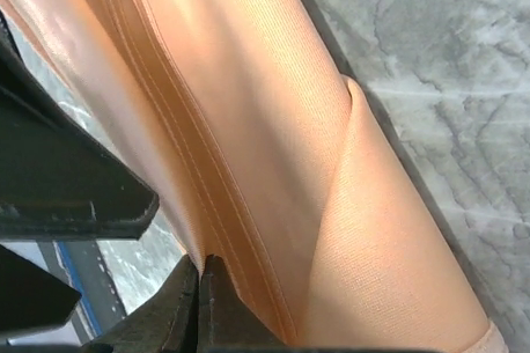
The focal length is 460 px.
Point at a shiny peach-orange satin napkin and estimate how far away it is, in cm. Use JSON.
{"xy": [182, 36], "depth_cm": 14.1}
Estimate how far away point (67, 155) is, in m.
0.09
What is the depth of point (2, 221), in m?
0.08
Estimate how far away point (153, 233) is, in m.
0.24
